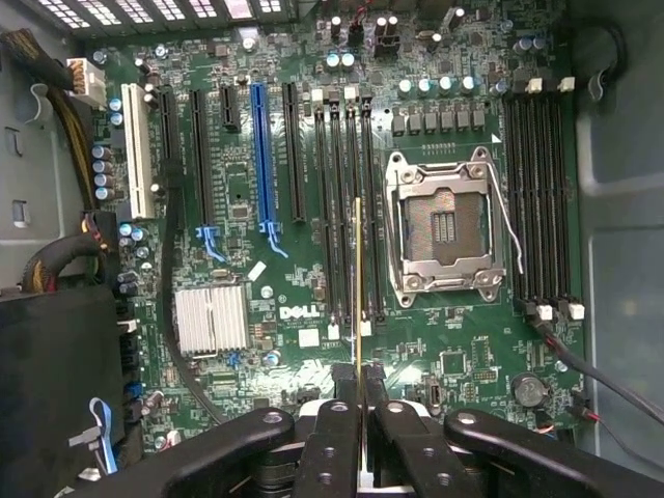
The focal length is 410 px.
[request] If a robot that mixes up left and right were told to grab the one on the right in this view, which of the heatsink at 210,319 or the empty processor socket at 445,222 would it grab?
(a) the empty processor socket (b) the heatsink
[reply] b
[request] Cutting the print down the middle and keeping only the right piece, would you still have most of the heatsink at 210,319?
(a) yes (b) no
[reply] b
